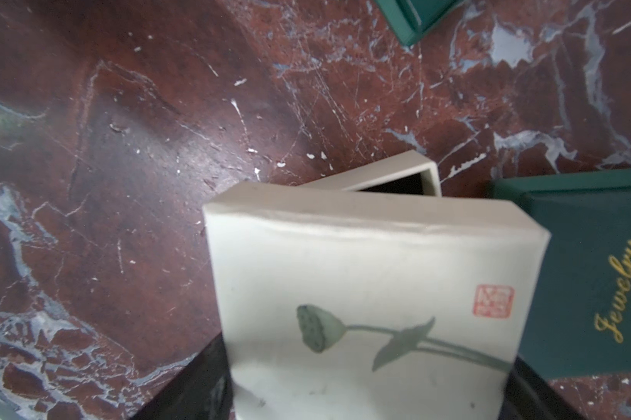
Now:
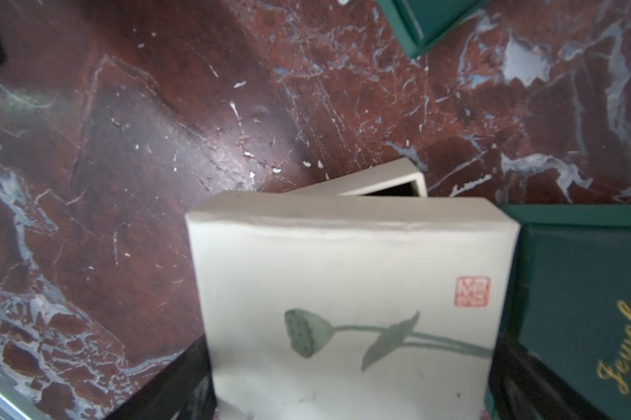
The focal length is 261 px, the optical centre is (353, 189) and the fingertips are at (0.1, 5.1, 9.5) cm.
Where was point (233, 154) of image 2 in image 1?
[237, 151]
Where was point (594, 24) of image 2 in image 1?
[570, 7]
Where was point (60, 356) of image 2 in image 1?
[66, 374]
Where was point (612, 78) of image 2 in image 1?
[588, 56]
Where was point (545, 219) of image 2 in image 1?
[539, 187]
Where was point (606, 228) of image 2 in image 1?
[596, 190]
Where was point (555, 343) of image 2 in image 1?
[556, 301]
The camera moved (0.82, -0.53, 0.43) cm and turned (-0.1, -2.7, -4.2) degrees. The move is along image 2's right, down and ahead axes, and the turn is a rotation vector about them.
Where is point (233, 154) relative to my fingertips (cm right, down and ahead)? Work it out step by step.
In image 1: (237, 151)
Lens distortion: small
Without the rotation = (237, 151) rotated by (0.1, 2.7, 4.2) degrees = (254, 143)
Parallax in x = 254 - 233 = 21 px
Pixels from centre = 254 - 353 = -99 px
Depth = (focal length × move right - pixels from centre × move ahead) / parallax = (261 × 0.82 - (-99) × 0.43) / 21 = (214.02 - (-42.57)) / 21 = 256.59 / 21 = 12.2 cm
Right of the camera = (x - centre x) × depth / focal length = (233 - 353) × 12.2 / 261 = -5.6 cm
Down from the camera = (y - centre y) × depth / focal length = (154 - 189) × 12.2 / 261 = -1.6 cm
Offset = (right, down, depth) - fingertips = (-5.6, -1.6, 12.2) - (0.1, 5.1, 9.5) = (-5.7, -6.7, 2.7) cm
Between the fingers? no
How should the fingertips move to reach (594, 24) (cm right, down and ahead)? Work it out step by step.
In image 1: (570, 7)
Lens distortion: small, but non-square pixels can throw off triangulation
Depth by eye ≈ 10.3 cm
Right of the camera ≈ 9.6 cm
Down from the camera ≈ -6.1 cm
Offset = (right, down, depth) - fingertips = (9.6, -6.1, 10.3) - (0.1, 5.1, 9.5) = (9.5, -11.2, 0.8) cm
Between the fingers? no
